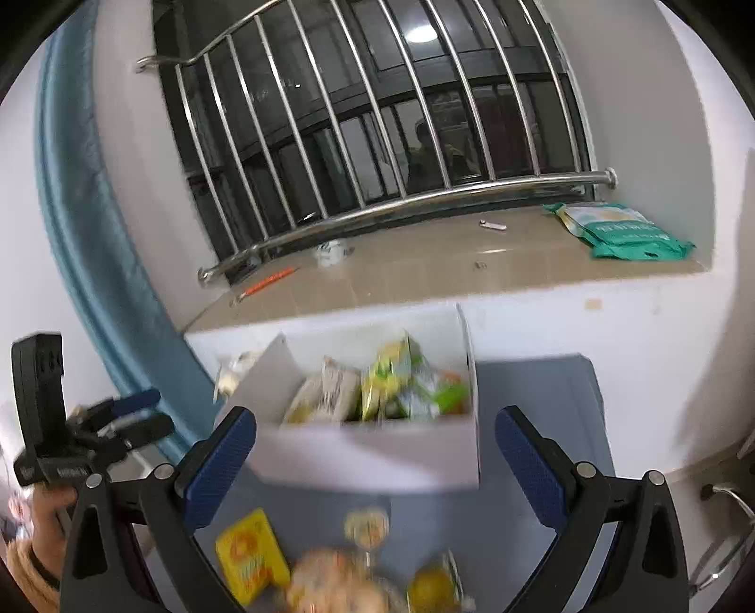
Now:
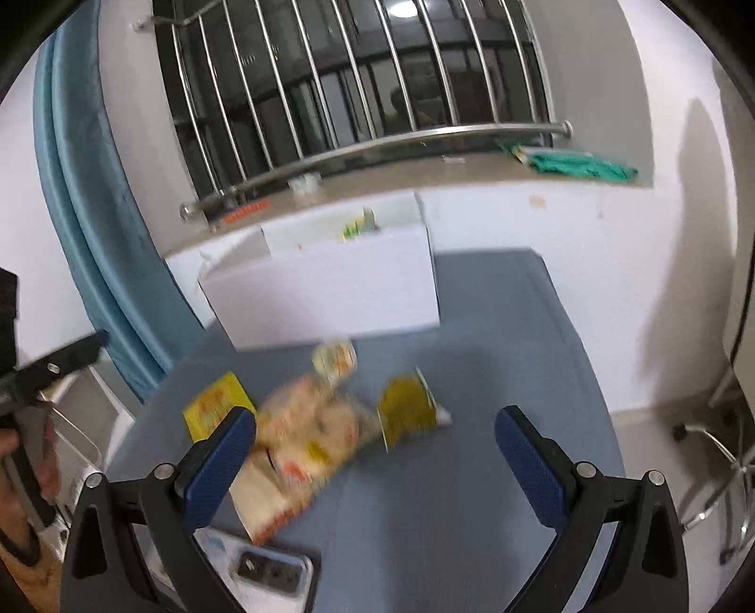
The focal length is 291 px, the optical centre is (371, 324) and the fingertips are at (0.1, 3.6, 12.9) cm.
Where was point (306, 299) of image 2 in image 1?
[335, 460]
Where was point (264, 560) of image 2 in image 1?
out of view
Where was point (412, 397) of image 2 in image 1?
[440, 598]
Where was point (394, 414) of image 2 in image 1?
[422, 609]
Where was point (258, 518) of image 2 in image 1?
out of view
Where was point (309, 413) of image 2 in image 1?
[341, 597]
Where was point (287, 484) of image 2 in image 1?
out of view
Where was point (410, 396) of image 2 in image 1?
[439, 595]
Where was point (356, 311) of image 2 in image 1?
[392, 473]
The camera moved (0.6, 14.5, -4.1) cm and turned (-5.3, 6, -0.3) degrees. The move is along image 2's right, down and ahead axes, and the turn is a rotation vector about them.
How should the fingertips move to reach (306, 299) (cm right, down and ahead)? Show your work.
Match in image 1: (335, 460)
Lens distortion: too large to triangulate
Depth by eye ≈ 32.2 cm
Right of the camera ≈ -7.4 cm
Down from the camera ≈ -2.9 cm
From the fingertips = (right, down, depth) − fingertips = (-7.4, -2.9, 32.2) − (0.1, 3.6, 12.9) = (-7.5, -6.5, 19.3) cm
Between the fingers? no
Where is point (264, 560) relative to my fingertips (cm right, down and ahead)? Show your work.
Match in image 1: out of view, so can't triangulate
Depth by eye ≈ 14.4 cm
Right of the camera ≈ -7.6 cm
Down from the camera ≈ 16.7 cm
From the fingertips = (right, down, depth) − fingertips = (-7.6, 16.7, 14.4) − (0.1, 3.6, 12.9) = (-7.7, 13.1, 1.5) cm
Between the fingers? no
